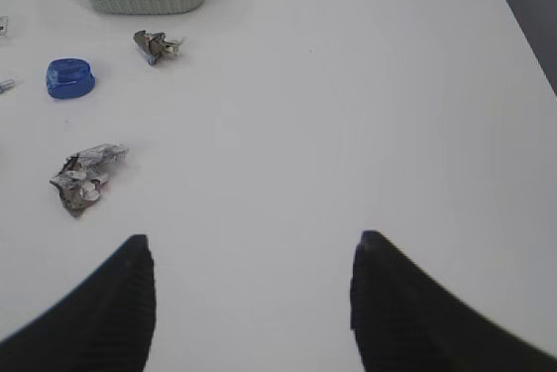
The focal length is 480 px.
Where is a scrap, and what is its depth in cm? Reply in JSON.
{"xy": [86, 180], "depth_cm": 38.0}
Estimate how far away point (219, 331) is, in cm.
32.4
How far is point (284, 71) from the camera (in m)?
0.470
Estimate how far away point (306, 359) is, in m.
0.315
